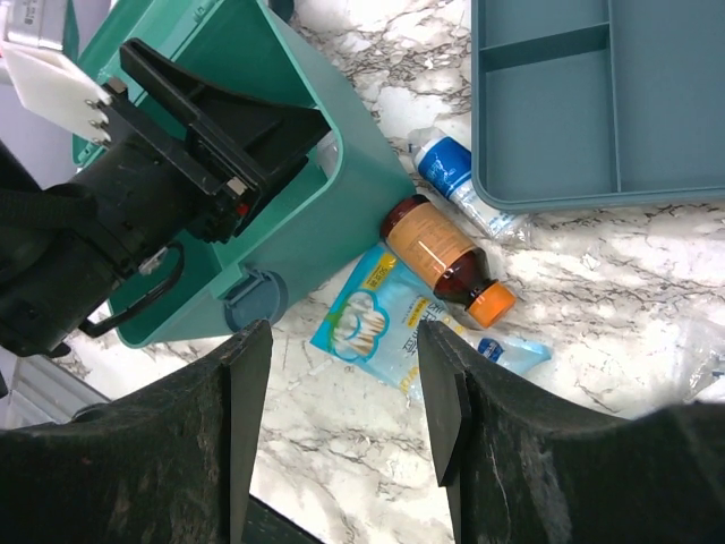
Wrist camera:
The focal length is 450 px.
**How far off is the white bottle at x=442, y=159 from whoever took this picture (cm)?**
29.7

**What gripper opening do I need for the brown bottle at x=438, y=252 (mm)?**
40

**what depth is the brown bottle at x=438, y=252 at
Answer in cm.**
28.9

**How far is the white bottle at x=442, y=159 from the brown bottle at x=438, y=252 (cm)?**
6.3

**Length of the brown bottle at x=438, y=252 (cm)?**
10.0

